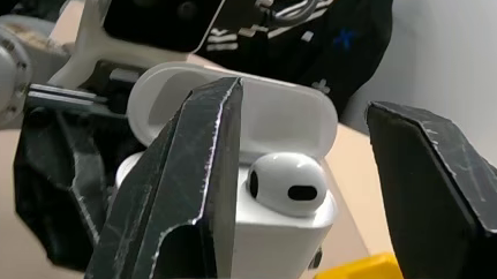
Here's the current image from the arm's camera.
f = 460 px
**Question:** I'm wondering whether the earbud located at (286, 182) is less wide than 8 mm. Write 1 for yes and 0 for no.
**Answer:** 0

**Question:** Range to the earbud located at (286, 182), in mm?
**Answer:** 107

